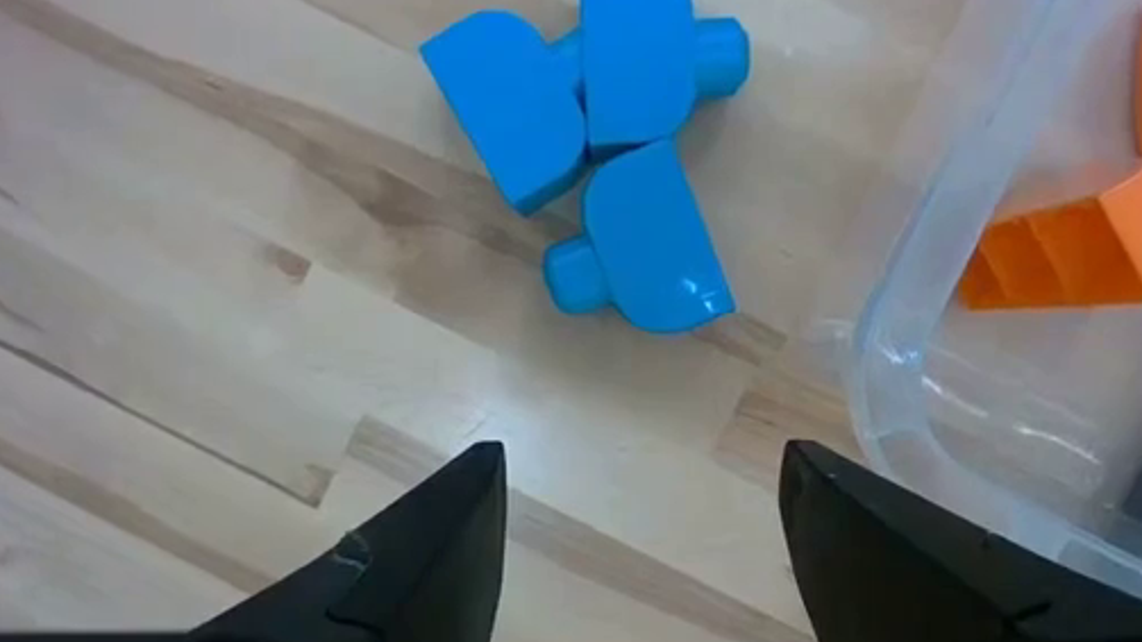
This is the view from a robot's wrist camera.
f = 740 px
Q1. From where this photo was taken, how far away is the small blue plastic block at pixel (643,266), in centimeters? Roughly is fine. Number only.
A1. 25

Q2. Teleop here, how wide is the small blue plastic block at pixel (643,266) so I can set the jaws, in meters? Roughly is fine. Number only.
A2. 0.06

